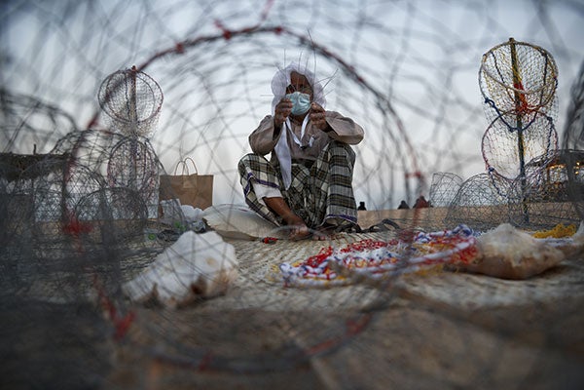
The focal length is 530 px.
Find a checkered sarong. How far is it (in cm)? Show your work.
Pixel: (307, 186)
Opposite edges: (241, 183), (351, 187)
Apparent span = √((351 - 241)² + (187 - 183)²) = 110 px
Physical span ≈ 55.9 cm
Depth = focal length · physical span / apparent span = 530 · 55.9 / 110 = 269.3 cm
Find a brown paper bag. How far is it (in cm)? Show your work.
Pixel: (188, 186)
Opposite edges: (161, 178), (212, 194)
Apparent span = √((212 - 161)² + (194 - 178)²) = 53 px
Physical span ≈ 34.4 cm
Depth = focal length · physical span / apparent span = 530 · 34.4 / 53 = 344.0 cm
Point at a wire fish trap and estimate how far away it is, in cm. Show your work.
Pixel: (518, 83)
Opposite edges: (503, 43), (531, 120)
Apparent span = √((531 - 503)² + (120 - 43)²) = 82 px
Physical span ≈ 48.9 cm
Depth = focal length · physical span / apparent span = 530 · 48.9 / 82 = 316.1 cm
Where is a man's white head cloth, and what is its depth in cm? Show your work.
Pixel: (285, 82)
Opposite edges: (272, 82), (321, 86)
Apparent span = √((321 - 272)² + (86 - 82)²) = 49 px
Physical span ≈ 24.3 cm
Depth = focal length · physical span / apparent span = 530 · 24.3 / 49 = 262.8 cm
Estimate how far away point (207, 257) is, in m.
1.605
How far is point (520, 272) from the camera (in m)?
1.580
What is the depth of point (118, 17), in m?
1.529
